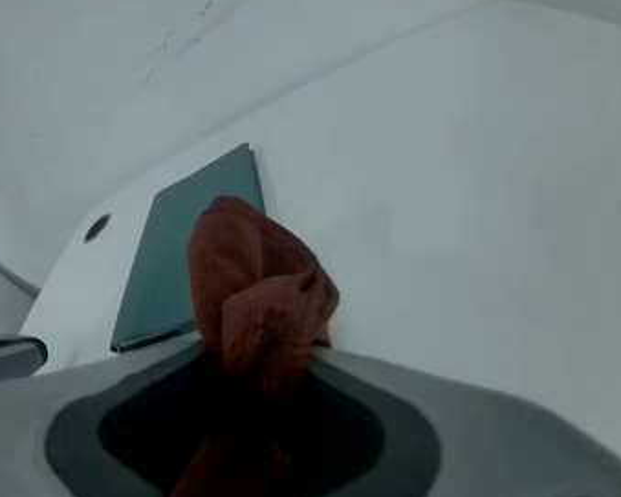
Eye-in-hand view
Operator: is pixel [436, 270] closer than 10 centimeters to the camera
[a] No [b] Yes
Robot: a
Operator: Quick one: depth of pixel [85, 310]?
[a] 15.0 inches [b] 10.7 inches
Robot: b
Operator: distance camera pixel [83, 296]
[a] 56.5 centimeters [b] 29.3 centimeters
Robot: b
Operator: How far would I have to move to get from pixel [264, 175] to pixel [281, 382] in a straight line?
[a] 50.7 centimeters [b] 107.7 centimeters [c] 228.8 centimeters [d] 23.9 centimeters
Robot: d
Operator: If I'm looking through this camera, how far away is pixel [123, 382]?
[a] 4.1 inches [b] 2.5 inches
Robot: b
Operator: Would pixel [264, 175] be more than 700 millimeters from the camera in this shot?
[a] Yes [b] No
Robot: b
